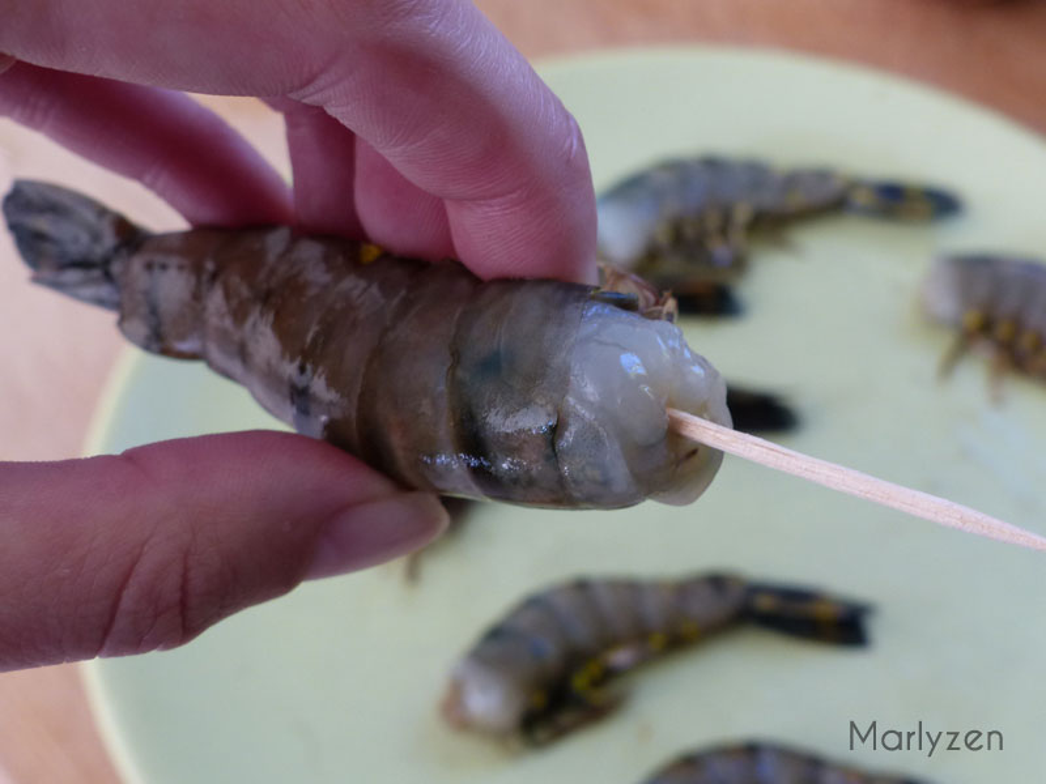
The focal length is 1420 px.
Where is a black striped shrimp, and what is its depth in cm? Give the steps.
Location: (615, 640)
Edges: (446, 695), (866, 605)
Size in pixels = √((866 - 446)² + (695 - 605)²) = 430 px
True size ≈ 8.2 cm
Distance from the camera = focal length × true size / size in pixels = 1420 × 8.2 / 430 = 27.1 cm
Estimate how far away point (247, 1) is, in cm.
17.3
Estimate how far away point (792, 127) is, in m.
0.34
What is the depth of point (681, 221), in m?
0.34
